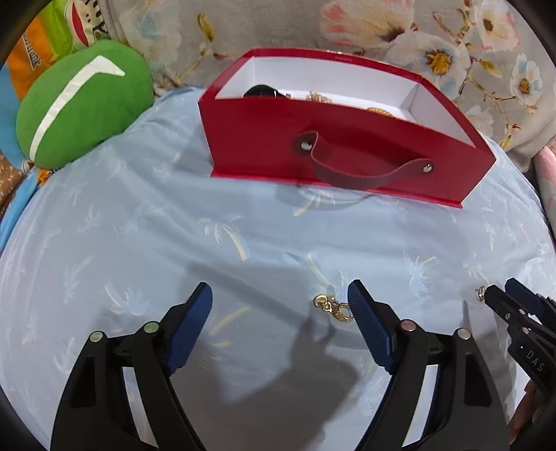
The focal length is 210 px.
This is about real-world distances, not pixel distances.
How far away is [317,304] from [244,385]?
7.4cm

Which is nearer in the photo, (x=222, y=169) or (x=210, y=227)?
(x=210, y=227)

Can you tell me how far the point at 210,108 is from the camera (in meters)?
0.156

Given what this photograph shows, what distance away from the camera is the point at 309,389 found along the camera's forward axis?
0.336ft

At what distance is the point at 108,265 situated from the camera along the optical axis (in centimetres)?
14.6

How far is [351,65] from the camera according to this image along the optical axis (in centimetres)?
28.1

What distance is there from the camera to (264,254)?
16.3cm

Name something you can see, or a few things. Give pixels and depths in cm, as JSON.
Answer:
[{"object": "red box", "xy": [348, 139], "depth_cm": 16.9}]

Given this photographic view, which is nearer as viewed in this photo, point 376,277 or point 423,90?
point 376,277

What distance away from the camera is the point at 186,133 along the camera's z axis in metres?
0.269

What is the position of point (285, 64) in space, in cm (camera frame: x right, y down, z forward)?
(1.3, -28.4, 29.8)

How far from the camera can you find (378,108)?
309 mm

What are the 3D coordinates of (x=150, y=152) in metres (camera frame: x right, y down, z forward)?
(-0.179, -0.103, 0.252)

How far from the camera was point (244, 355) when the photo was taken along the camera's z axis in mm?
116

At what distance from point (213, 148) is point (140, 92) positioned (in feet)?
1.146

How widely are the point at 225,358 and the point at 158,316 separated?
2.25 inches

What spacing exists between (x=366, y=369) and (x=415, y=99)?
0.443 meters
